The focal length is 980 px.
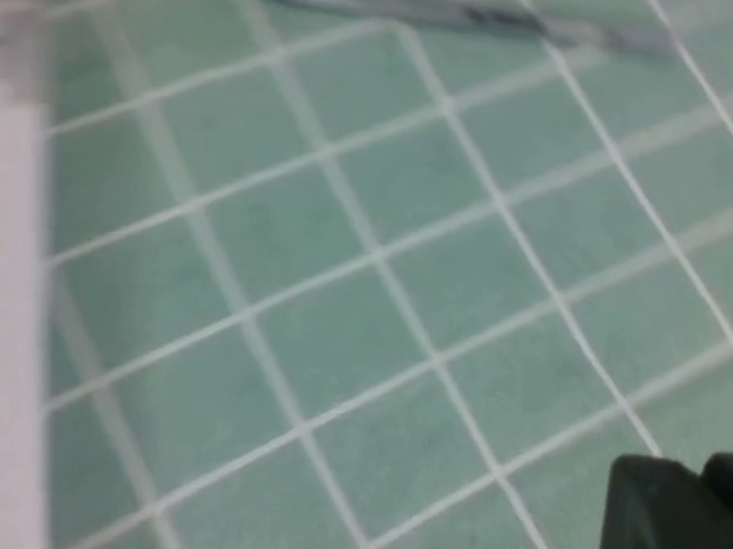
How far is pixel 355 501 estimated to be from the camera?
0.274m

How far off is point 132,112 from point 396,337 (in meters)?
0.107

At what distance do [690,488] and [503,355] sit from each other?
20.7cm

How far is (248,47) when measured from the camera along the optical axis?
321mm

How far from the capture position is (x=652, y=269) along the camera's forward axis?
33.0cm

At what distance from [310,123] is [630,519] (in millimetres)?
227

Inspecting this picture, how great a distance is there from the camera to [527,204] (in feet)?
1.068

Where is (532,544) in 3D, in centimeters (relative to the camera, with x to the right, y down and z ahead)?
(4.8, 7.8, 28.3)

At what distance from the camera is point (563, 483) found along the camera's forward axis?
29.2 cm

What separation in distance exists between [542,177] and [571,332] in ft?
0.178

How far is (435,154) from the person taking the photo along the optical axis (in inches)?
12.69

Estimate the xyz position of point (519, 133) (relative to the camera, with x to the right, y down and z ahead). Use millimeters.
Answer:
(51, -47, 335)

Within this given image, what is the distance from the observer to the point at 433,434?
288 mm

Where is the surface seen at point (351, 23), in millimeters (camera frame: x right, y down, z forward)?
(-5, -84, 333)

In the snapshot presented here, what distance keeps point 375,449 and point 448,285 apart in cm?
5.8

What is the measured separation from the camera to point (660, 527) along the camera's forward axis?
0.286 feet

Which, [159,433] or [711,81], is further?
[711,81]

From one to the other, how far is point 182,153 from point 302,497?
112 mm

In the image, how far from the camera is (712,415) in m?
0.315
